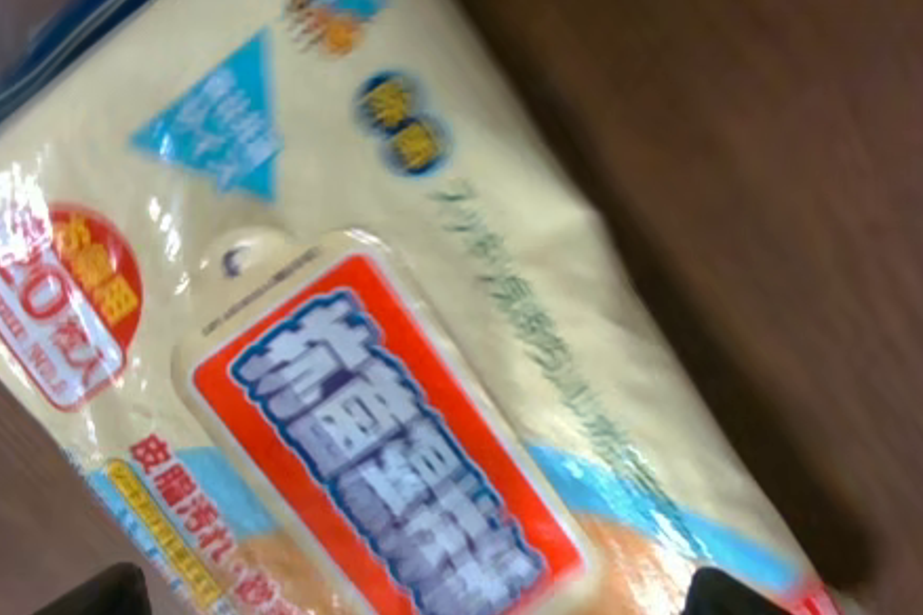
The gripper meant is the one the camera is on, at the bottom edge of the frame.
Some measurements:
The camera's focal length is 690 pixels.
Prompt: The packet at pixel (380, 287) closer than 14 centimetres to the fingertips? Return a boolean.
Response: True

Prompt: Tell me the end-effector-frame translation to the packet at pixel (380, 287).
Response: 0.7 centimetres to the left, 2.7 centimetres up, 5.4 centimetres forward

